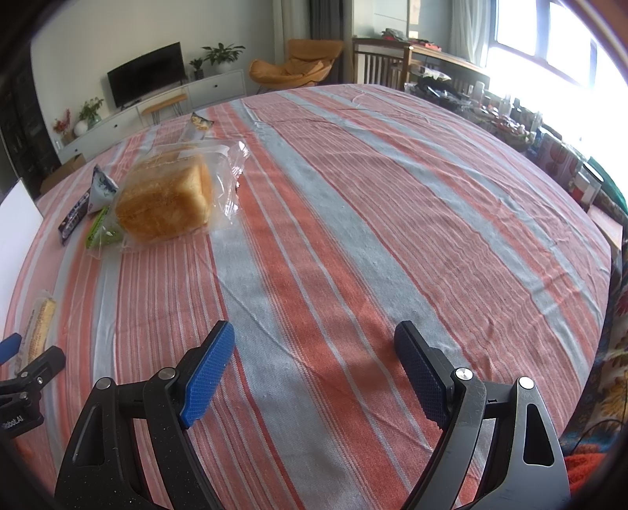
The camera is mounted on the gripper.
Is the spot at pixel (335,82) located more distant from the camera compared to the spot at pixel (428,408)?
yep
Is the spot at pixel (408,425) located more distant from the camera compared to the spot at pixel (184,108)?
nope
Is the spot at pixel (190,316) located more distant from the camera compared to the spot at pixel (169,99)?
nope
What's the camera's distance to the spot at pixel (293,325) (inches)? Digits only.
4.9
